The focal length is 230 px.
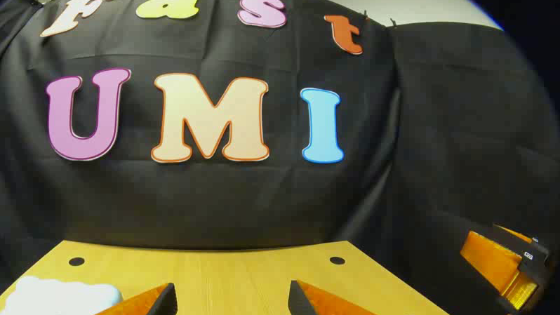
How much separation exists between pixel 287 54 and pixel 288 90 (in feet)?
0.520

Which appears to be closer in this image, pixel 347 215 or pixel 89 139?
pixel 89 139

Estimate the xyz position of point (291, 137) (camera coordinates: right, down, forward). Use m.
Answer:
(0.041, -0.079, 0.762)

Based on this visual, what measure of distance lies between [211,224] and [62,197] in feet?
1.803

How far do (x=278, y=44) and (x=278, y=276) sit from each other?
87.8cm

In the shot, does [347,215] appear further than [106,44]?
Yes

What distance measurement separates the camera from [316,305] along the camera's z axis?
97 mm

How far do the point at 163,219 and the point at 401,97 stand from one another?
1.128m

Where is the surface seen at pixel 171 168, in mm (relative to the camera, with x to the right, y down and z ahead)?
(-322, 29, 615)

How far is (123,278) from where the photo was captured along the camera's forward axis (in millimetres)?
418

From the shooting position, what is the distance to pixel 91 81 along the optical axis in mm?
477

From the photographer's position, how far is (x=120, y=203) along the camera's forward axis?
1.837 ft

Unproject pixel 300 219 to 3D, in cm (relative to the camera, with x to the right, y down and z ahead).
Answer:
(7.8, 24.9, 78.1)

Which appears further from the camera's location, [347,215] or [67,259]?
[347,215]

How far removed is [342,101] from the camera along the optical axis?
32.78 inches

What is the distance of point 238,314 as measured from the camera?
0.398 meters

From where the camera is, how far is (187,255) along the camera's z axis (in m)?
0.629

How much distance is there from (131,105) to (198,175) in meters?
0.328

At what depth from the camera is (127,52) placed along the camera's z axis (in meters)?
0.514

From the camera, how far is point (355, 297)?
20.60 inches

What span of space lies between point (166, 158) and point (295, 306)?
0.610 meters
